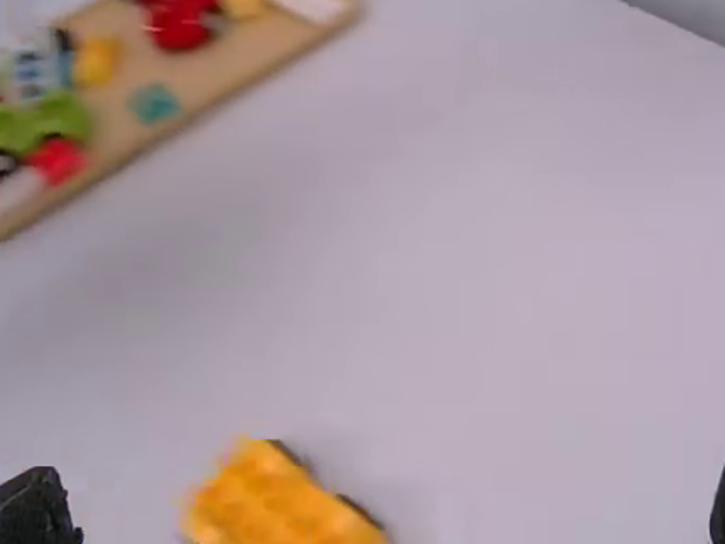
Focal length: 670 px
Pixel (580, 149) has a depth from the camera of 42 centimetres.
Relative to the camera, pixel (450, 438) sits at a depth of 33 centimetres.
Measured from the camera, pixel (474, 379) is 34 centimetres away.
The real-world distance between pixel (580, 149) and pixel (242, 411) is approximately 26 centimetres.
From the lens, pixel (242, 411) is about 37 centimetres away.
